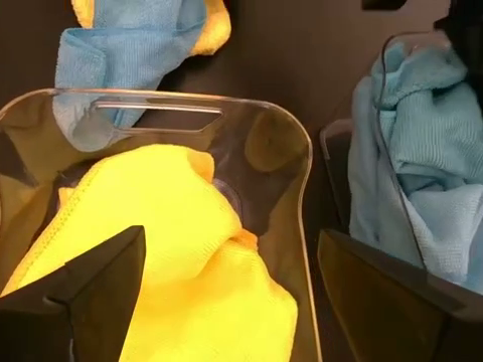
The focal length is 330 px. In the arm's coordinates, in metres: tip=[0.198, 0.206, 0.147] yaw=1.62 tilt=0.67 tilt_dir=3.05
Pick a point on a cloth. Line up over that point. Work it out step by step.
Cloth: at (215, 313)
Going straight down, the gripper lands at: (208, 256)
Offset right in the image ≈ 0.006 m
Offset up in the image ≈ -0.030 m
Image right, in the arm's axes = (cos(yaw), sin(yaw)) = (cos(1.62), sin(1.62)) = (-0.049, 0.999)
Image up, in the arm's axes = (-sin(yaw), cos(yaw)) = (-0.999, -0.049)
Move = offset right · image right + offset up · image up = 0.006 · (-0.049, 0.999) + (-0.030) · (-0.999, -0.049) = (0.030, 0.007) m
Goal = tip + move = (0.198, 0.206) + (0.030, 0.007) = (0.228, 0.213) m
Length of the move = √(0.030² + 0.007²) = 0.031 m
Already lined up (within 0.02 m)? 0.031 ≥ 0.02, so no
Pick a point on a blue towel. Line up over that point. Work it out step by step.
Blue towel: at (119, 55)
Going straight down, the gripper lands at: (208, 256)
Offset right in the image ≈ -0.066 m
Offset up in the image ≈ 0.156 m
Image right, in the arm's axes = (cos(yaw), sin(yaw)) = (cos(1.62), sin(1.62)) = (-0.049, 0.999)
Image up, in the arm's axes = (-sin(yaw), cos(yaw)) = (-0.999, -0.049)
Move = offset right · image right + offset up · image up = -0.066 · (-0.049, 0.999) + 0.156 · (-0.999, -0.049) = (-0.153, -0.074) m
Goal = tip + move = (0.198, 0.206) + (-0.153, -0.074) = (0.045, 0.132) m
Length of the move = √((-0.153)² + (-0.074)²) = 0.170 m
Already lined up (within 0.02 m)? 0.170 ≥ 0.02, so no
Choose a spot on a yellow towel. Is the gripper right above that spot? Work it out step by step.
Yellow towel: at (215, 33)
Going straight down, the gripper lands at: (208, 256)
Offset right in the image ≈ 0.016 m
Offset up in the image ≈ 0.217 m
Image right, in the arm's axes = (cos(yaw), sin(yaw)) = (cos(1.62), sin(1.62)) = (-0.049, 0.999)
Image up, in the arm's axes = (-sin(yaw), cos(yaw)) = (-0.999, -0.049)
Move = offset right · image right + offset up · image up = 0.016 · (-0.049, 0.999) + 0.217 · (-0.999, -0.049) = (-0.218, 0.005) m
Goal = tip + move = (0.198, 0.206) + (-0.218, 0.005) = (-0.020, 0.211) m
Length of the move = √((-0.218)² + 0.005²) = 0.218 m
Lined up (within 0.02 m)? 0.218 ≥ 0.02, so no
